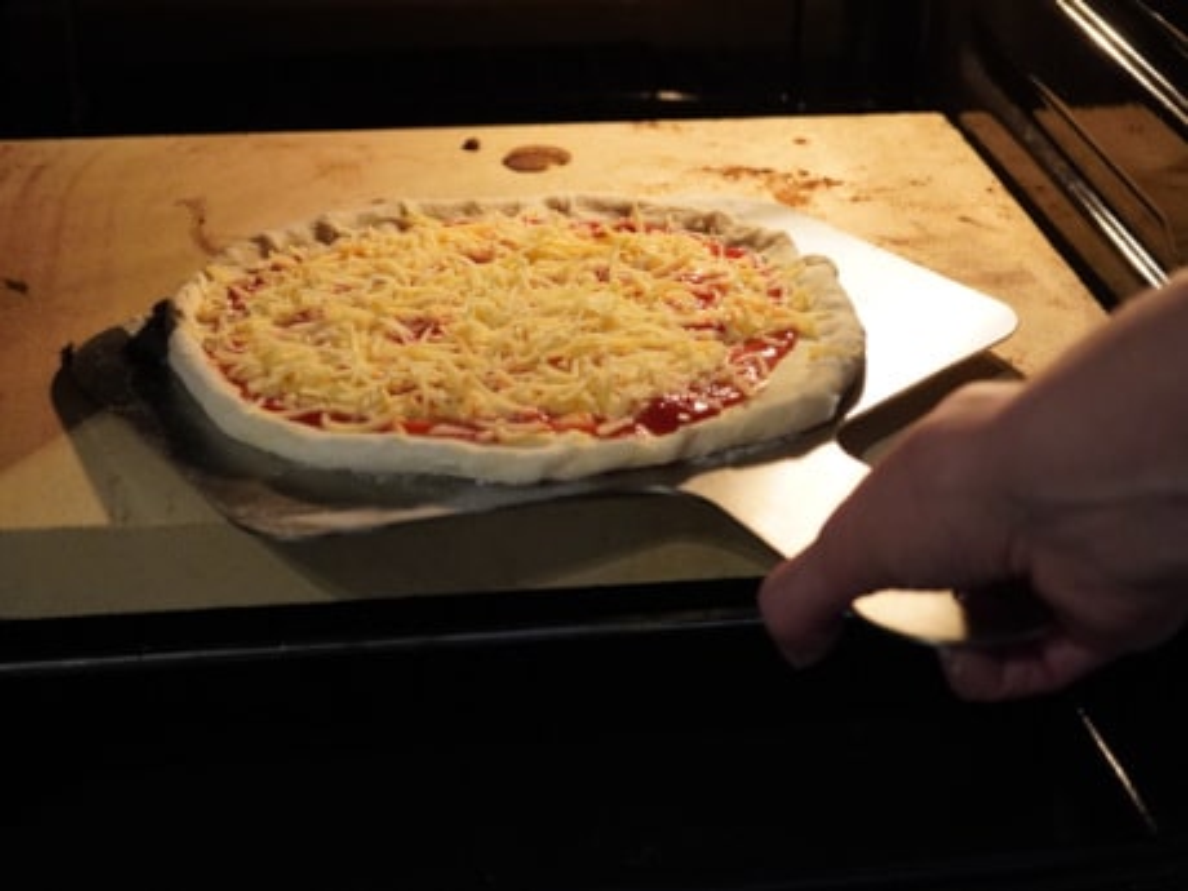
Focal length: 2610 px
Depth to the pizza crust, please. 0.960 metres
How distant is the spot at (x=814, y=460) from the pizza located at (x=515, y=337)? 0.143 metres
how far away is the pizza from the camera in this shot 1.049 metres
